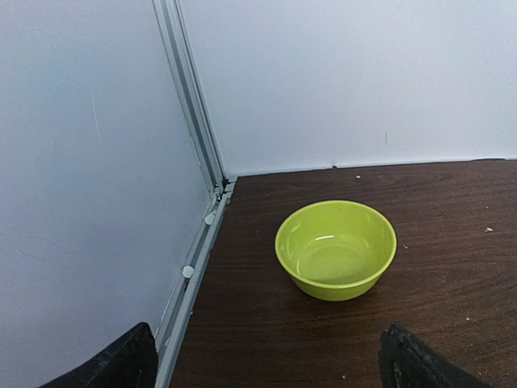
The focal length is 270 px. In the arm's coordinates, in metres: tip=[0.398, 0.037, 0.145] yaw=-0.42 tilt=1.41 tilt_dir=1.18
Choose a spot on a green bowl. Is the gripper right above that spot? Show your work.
Green bowl: at (334, 246)
Going straight down, the gripper lands: below the image
Offset right in the image ~ 0.052 m
Offset up in the image ~ 0.163 m
Image right, in the arm's axes = (cos(yaw), sin(yaw)) = (cos(-0.42), sin(-0.42)) = (0.913, -0.408)
Image up, in the arm's axes = (-sin(yaw), cos(yaw)) = (0.408, 0.913)
Move = offset right * image right + offset up * image up = 0.052 * (0.913, -0.408) + 0.163 * (0.408, 0.913) = (0.114, 0.128) m
New position = tip + move = (0.398, 0.037) + (0.114, 0.128) = (0.512, 0.165) m
Distance to move = sqrt(0.114**2 + 0.128**2) = 0.171 m
Lined up (within 0.02 m)? 0.171 >= 0.02, so no
